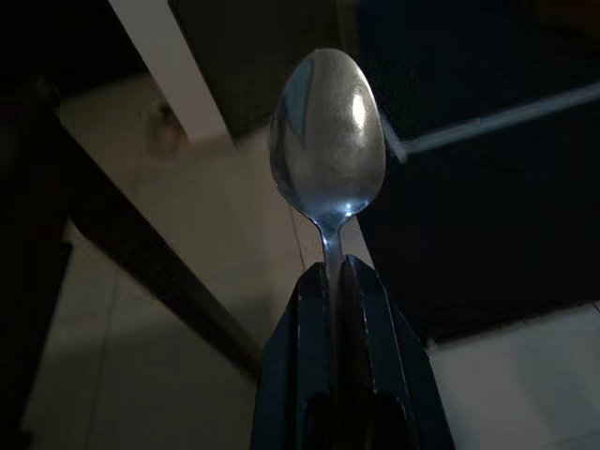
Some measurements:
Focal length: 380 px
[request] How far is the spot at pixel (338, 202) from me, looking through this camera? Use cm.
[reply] 12.5 cm
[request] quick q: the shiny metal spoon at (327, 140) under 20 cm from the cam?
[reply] yep
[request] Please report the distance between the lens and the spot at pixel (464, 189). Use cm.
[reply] 94.8 cm
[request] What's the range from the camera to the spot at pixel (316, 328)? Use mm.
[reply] 78 mm
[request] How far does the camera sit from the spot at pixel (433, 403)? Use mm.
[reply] 67 mm
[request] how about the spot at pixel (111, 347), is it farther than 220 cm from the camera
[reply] nope
